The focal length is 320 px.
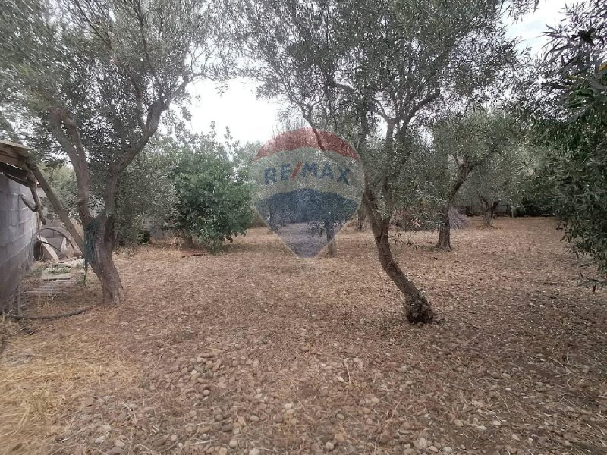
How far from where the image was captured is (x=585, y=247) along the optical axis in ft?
10.8

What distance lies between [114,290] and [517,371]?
631 centimetres

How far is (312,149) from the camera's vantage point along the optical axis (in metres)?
9.63

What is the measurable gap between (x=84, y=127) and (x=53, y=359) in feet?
11.9

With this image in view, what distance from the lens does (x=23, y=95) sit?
422 centimetres

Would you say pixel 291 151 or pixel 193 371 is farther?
pixel 291 151

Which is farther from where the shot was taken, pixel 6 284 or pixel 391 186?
pixel 6 284

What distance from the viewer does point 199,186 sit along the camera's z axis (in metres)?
12.0

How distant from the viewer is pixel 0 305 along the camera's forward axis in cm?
568

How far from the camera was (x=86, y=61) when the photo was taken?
489 centimetres

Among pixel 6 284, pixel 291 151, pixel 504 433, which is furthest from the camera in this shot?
pixel 291 151

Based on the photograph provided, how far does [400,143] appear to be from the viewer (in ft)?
13.8

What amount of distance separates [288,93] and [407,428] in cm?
445

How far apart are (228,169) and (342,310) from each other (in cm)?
883

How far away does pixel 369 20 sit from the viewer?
3.82m

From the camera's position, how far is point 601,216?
2.75 metres

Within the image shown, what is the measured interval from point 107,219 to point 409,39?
5.54 meters

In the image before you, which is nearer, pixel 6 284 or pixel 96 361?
pixel 96 361

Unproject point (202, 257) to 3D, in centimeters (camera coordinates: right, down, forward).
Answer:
(-348, 104, 1111)

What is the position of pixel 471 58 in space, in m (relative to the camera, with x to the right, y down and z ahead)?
(2.21, -2.22, 4.21)

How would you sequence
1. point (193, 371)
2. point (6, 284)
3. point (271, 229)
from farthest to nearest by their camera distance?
point (271, 229), point (6, 284), point (193, 371)

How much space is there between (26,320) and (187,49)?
5104 mm

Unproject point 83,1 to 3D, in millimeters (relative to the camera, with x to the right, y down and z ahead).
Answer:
(-2973, -3055, 4328)
